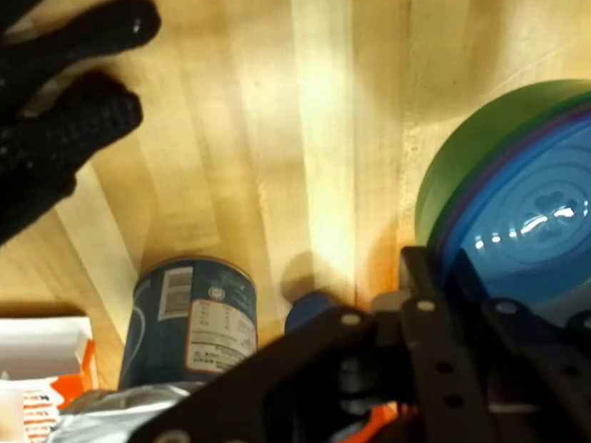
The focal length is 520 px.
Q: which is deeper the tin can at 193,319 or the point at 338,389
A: tin can at 193,319
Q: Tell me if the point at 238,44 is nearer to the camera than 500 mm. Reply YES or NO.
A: YES
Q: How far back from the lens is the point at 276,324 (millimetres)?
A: 371
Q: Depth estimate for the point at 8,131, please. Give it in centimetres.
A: 21.9
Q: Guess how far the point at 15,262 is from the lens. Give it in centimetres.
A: 31.4
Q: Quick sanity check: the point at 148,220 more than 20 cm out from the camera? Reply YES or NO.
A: YES
